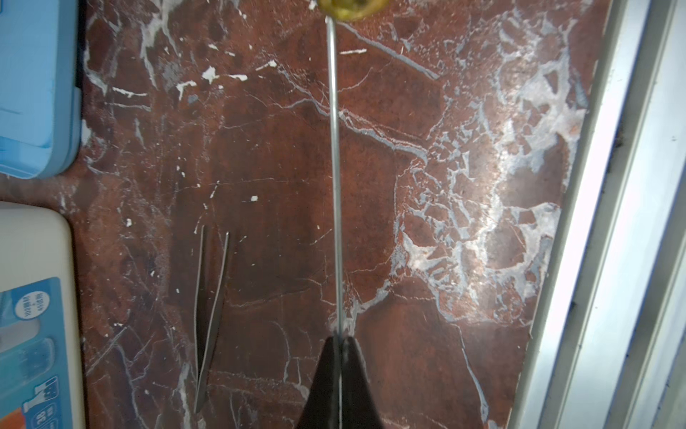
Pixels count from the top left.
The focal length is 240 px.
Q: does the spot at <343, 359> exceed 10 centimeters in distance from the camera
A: Nope
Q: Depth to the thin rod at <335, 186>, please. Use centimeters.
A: 15.1 centimeters
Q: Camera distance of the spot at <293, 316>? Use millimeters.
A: 169 millimeters
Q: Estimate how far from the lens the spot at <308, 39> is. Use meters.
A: 0.146 meters
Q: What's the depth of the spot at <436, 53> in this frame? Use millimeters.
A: 132 millimeters
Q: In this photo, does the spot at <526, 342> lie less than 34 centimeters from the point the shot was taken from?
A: Yep
